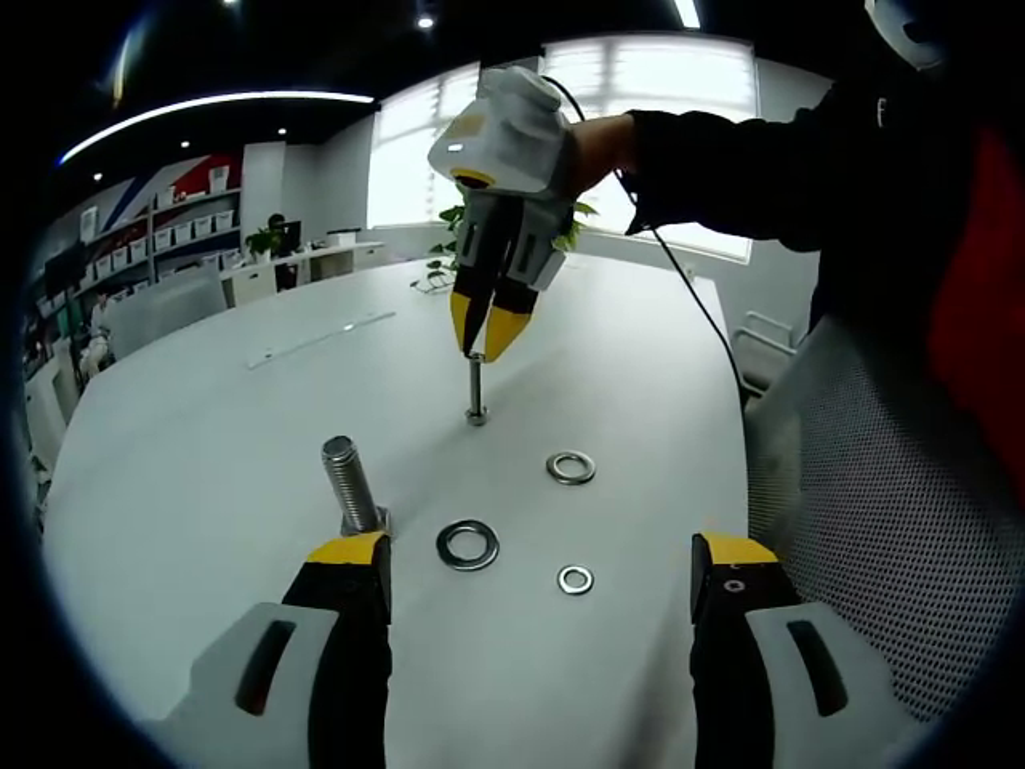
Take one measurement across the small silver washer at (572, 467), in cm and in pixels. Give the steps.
Actual size: about 3.6 cm
Opposite edges: (546, 467), (594, 467)
Apparent size = 594 - 546 = 48 px
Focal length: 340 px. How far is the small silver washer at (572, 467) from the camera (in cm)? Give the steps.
Distance = focal length * actual size / apparent size = 340 * 3.6 / 48 = 25.5 cm
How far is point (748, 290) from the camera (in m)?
1.824
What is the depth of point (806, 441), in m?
0.208
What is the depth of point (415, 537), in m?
0.178
